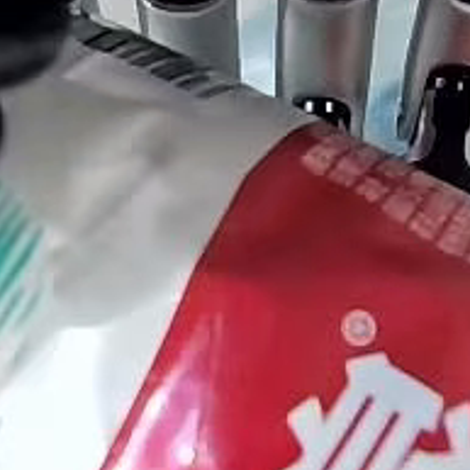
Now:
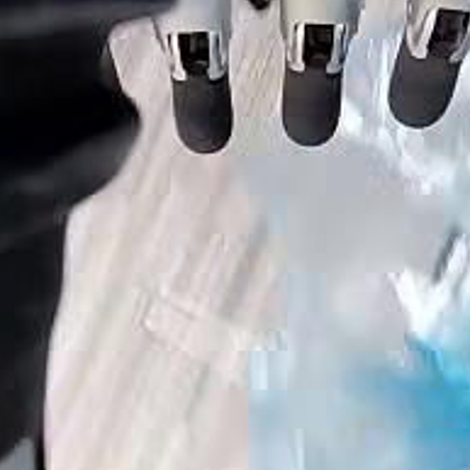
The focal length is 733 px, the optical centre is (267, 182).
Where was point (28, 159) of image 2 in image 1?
on the gripper
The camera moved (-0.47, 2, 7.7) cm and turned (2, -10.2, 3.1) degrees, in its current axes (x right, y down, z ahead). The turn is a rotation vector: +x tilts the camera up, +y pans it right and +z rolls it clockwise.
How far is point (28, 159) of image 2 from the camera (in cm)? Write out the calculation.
Same point in image 1: it moves with the camera, so can't triangulate
Depth ≈ 5.8 cm
